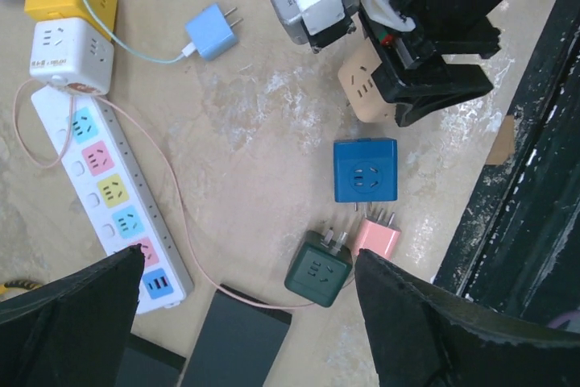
Query: If the end effector travels 0.05 m straight along where it's pointed, does it stop short of the dark green cube?
(A) No
(B) Yes
Result: B
Query: left or right for the dark green cube
(A) right
(B) left
Result: A
Query: To grab the pink plug at pixel (377, 238), do I steer left or right?
(A) left
(B) right
Result: B
Query: Straight-line distance, gripper fingertips to the blue cube plug at pixel (365, 169)?
(A) 0.121 m
(B) 0.069 m
(C) 0.214 m
Result: C
Query: how far forward must the claw go to be level with the white power strip
(A) 0.192 m
(B) 0.096 m
(C) 0.388 m
(D) 0.047 m
Result: A
